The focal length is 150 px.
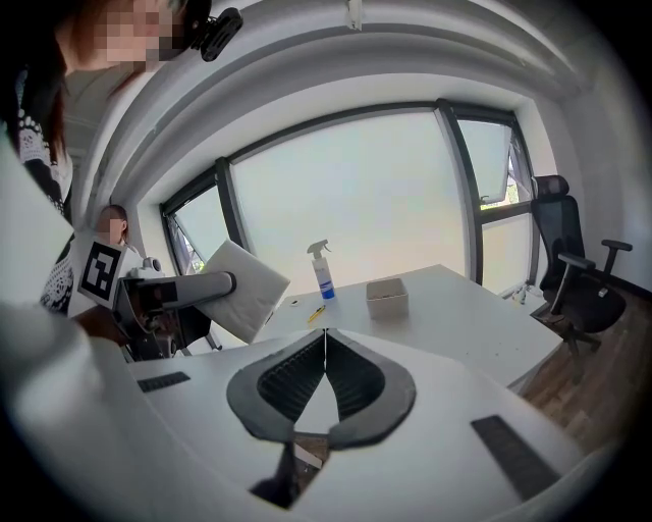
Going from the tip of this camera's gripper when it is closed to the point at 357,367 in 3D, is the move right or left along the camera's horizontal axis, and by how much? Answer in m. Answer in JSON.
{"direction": "right", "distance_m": 0.023}

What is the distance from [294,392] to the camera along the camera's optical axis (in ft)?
0.238

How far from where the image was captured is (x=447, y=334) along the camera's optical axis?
283 mm

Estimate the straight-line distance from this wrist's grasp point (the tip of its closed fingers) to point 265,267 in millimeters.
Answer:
104

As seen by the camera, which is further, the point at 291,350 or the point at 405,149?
the point at 405,149

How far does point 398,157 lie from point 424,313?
3.149 ft

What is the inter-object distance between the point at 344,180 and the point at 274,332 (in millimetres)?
925

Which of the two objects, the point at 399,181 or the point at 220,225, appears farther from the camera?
the point at 220,225

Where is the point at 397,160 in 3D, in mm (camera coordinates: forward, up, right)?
(861, 632, 455)

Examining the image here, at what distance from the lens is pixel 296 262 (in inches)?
42.82

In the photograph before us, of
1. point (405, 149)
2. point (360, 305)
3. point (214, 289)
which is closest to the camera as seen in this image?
point (214, 289)

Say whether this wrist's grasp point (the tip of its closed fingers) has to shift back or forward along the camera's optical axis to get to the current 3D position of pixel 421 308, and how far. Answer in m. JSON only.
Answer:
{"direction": "forward", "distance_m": 0.302}

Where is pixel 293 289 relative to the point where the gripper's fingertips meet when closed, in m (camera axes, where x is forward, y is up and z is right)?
(1.029, -0.187, -0.252)

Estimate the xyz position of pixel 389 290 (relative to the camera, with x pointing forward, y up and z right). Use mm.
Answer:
(511, -115, 215)

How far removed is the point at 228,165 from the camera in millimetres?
940

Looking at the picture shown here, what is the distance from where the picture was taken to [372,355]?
0.236 feet

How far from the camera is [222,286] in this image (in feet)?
0.475

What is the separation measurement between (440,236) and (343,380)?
1.165 meters

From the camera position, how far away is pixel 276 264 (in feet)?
3.641

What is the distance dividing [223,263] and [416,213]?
107.7 cm

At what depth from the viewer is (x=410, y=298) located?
0.477 meters

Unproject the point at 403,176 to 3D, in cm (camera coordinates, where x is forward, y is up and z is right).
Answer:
(88.0, 52.4, 49.4)

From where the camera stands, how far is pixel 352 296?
60.7 centimetres

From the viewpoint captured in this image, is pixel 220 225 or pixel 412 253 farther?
pixel 220 225

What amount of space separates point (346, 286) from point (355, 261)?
366 mm

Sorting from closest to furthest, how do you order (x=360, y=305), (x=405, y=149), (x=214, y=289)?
1. (x=214, y=289)
2. (x=360, y=305)
3. (x=405, y=149)

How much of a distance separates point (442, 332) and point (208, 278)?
17.94 inches
